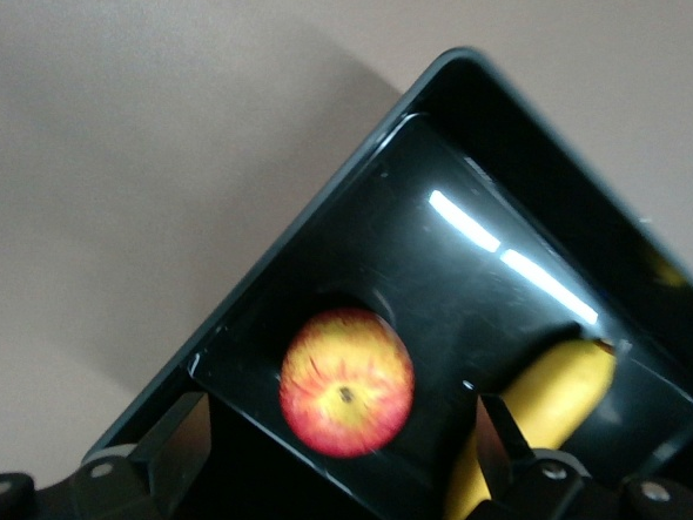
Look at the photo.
Straight-line range from the fingertips to the apple: 6.0 centimetres.
Relative to the end effector, the curved yellow banana falls on the right.
Counting only the direction the gripper points, the curved yellow banana is ahead of the jaw tips by 10.1 centimetres.
